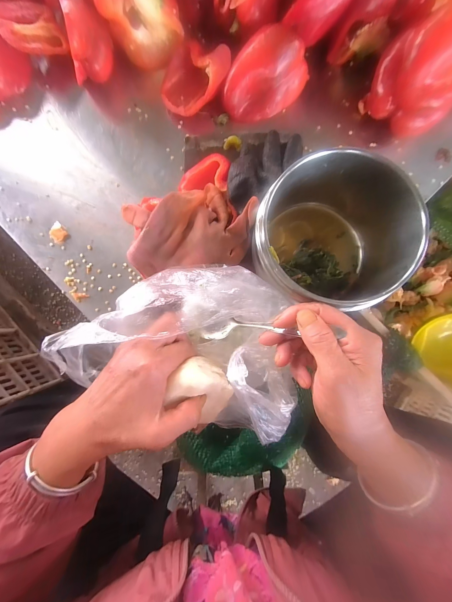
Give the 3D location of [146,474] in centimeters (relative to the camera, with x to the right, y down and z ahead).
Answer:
(-22.7, 49.9, 70.0)

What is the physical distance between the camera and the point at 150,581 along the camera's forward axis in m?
0.196

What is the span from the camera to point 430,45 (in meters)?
0.265

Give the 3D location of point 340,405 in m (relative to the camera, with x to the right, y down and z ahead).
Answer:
(0.083, 0.075, 0.177)

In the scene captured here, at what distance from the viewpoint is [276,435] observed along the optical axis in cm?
19.3

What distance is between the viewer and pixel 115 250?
1.161 ft

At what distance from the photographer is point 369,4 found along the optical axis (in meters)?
0.278

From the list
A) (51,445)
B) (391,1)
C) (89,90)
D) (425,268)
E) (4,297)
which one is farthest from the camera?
(4,297)

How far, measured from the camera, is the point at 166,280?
23.2cm

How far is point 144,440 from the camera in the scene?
196mm

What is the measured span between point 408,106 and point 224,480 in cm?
88.2

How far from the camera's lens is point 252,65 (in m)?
0.316

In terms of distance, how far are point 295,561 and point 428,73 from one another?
20.44 inches

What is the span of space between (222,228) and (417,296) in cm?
44.3

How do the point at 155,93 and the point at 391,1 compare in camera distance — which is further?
the point at 155,93

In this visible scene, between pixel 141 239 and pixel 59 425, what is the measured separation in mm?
197

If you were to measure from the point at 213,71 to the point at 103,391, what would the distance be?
1.359 ft

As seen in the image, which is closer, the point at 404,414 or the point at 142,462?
the point at 404,414

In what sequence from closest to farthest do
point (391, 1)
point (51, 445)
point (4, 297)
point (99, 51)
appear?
1. point (51, 445)
2. point (391, 1)
3. point (99, 51)
4. point (4, 297)

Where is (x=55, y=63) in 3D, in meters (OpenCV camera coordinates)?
(-0.266, -0.371, 0.382)

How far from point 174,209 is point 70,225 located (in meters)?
0.189

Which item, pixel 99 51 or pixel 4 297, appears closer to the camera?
pixel 99 51

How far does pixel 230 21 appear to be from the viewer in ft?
1.074
